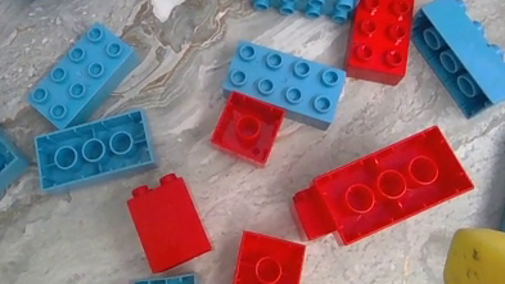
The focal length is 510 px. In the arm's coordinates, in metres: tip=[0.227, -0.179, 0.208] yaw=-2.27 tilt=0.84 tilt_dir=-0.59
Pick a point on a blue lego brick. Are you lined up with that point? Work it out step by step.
Blue lego brick: at (470, 67)
Going straight down, the gripper lands at: (236, 267)
Error right in the picture ≈ 0.126 m
Error up in the picture ≈ 0.098 m
Picture right, in the arm's axes = (cos(yaw), sin(yaw)) = (cos(-2.27), sin(-2.27)) = (-0.644, -0.765)
Picture up, in the arm's axes = (-sin(yaw), cos(yaw)) = (0.765, -0.644)
Move = error right · picture right + error up · picture up = 0.126 · (-0.644, -0.765) + 0.098 · (0.765, -0.644) = (-0.006, -0.160) m
Target = tip + move = (0.227, -0.179) + (-0.006, -0.160) = (0.221, -0.339) m
Distance to move = √((-0.006)² + (-0.160)²) = 0.160 m
Lined up (within 0.02 m)? 0.160 ≥ 0.02, so no
